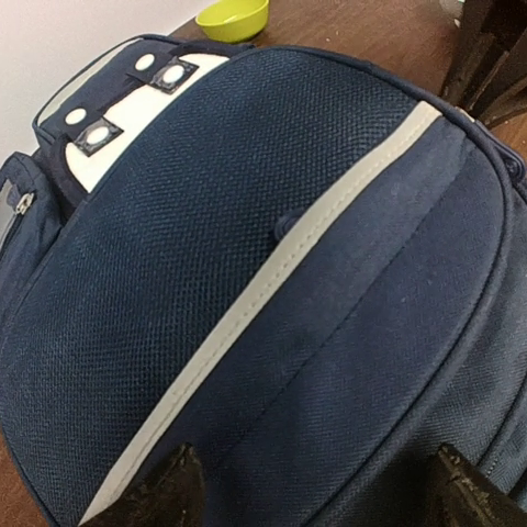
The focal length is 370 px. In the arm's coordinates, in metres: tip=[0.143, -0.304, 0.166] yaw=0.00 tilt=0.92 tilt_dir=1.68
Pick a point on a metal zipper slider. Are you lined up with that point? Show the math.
Metal zipper slider: pixel (26, 200)
Spot straight below the gripper: (313, 465)
Error right in the picture ≈ -0.170 m
Error up in the picture ≈ 0.121 m
Picture right, in the arm's axes = (cos(yaw), sin(yaw)) = (cos(0.00), sin(0.00)) = (1.000, 0.000)
Picture up, in the arm's axes = (-sin(yaw), cos(yaw)) = (0.000, 1.000)
Move = error right · picture right + error up · picture up = -0.170 · (1.000, 0.000) + 0.121 · (0.000, 1.000) = (-0.170, 0.121) m
Goal = tip + move = (0.143, -0.304) + (-0.170, 0.121) = (-0.027, -0.183) m
Distance to move = √((-0.170)² + 0.121²) = 0.209 m
Lined up (within 0.02 m)? 0.209 ≥ 0.02, so no
